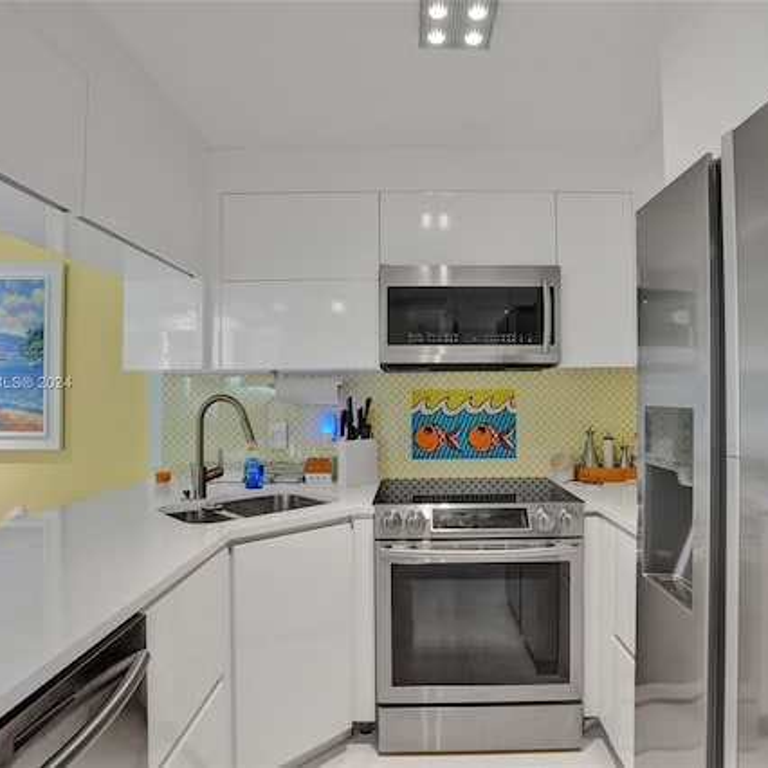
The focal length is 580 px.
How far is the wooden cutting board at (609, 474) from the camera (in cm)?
269.9
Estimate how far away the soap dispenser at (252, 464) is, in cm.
253.1
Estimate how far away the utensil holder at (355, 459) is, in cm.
264.5
